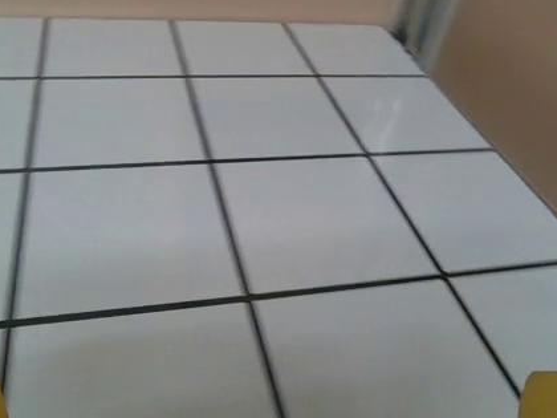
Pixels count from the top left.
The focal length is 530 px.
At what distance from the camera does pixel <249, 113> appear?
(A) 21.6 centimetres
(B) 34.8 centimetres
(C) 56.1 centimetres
B

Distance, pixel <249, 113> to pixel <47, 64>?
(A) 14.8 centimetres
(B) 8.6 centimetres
A

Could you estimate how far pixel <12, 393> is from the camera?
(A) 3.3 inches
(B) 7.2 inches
B

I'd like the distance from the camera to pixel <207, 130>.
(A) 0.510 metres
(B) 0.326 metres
B

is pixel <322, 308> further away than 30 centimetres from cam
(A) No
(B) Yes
A

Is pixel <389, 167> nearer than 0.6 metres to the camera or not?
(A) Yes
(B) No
A

